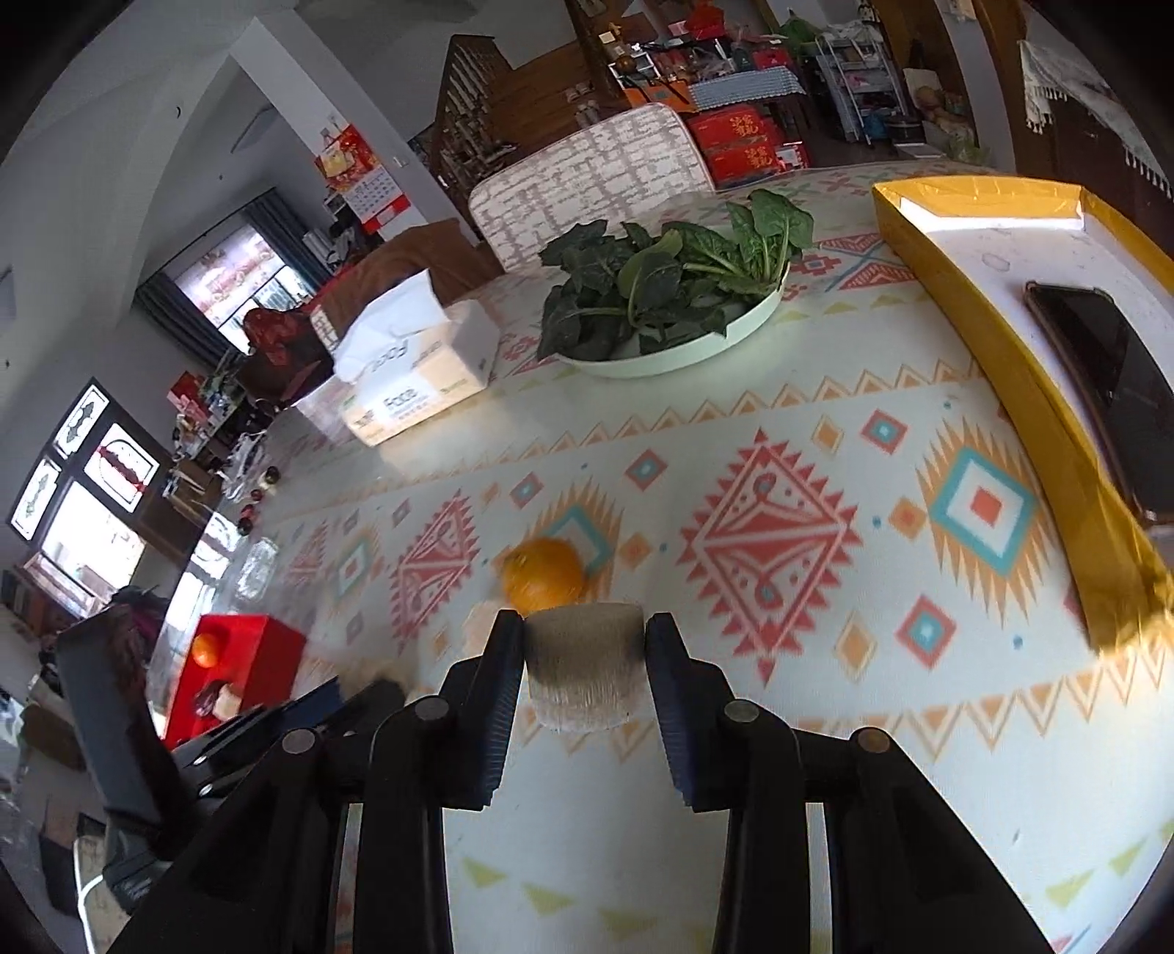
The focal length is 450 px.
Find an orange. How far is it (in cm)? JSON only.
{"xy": [544, 571], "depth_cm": 17.4}
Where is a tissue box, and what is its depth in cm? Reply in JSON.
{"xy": [442, 365], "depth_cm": 32.5}
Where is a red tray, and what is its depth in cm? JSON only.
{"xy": [258, 664], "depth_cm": 23.8}
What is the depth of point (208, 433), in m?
3.094
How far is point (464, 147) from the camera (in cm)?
260.7
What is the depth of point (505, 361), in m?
0.366
